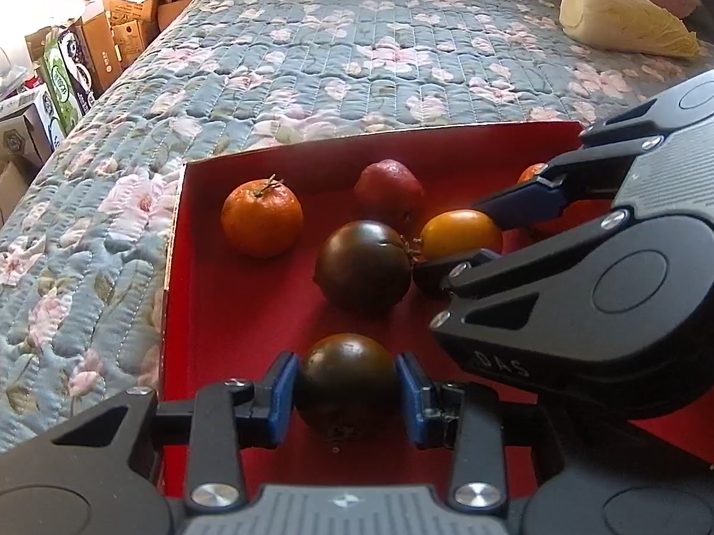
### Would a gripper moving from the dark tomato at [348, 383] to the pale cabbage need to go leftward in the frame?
no

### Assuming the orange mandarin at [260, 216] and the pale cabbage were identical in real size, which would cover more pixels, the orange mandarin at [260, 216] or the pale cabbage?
the orange mandarin

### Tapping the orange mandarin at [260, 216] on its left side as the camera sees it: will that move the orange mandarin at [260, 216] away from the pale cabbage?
no

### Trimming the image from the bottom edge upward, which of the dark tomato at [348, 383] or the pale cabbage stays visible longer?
the pale cabbage

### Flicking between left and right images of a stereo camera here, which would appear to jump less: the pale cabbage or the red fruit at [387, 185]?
the pale cabbage

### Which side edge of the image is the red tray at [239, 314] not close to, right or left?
right

